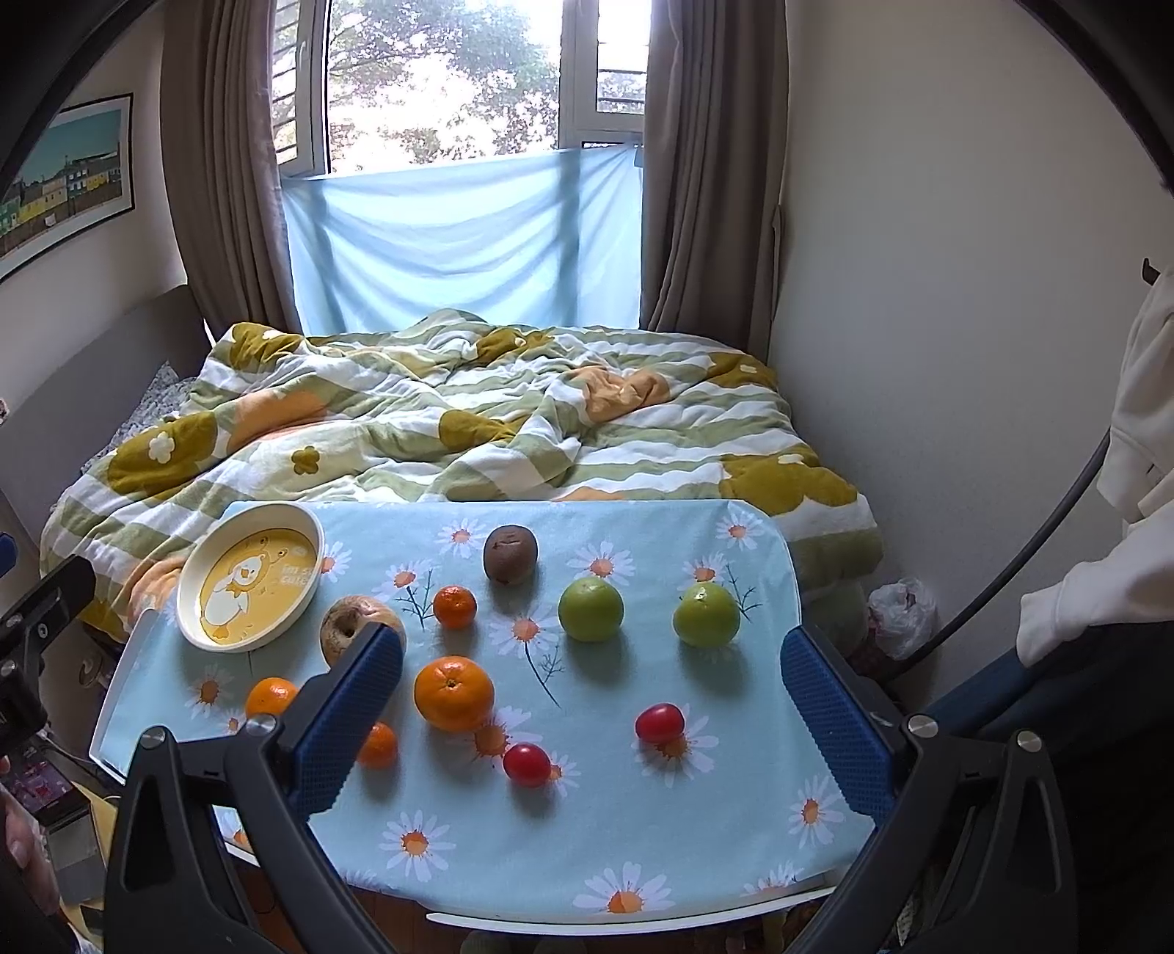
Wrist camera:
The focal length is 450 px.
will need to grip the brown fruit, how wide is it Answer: about 5.0 cm
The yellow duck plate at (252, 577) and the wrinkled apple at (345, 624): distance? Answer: about 19.8 cm
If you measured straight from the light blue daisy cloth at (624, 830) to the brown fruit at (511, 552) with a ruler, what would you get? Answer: about 25.1 cm
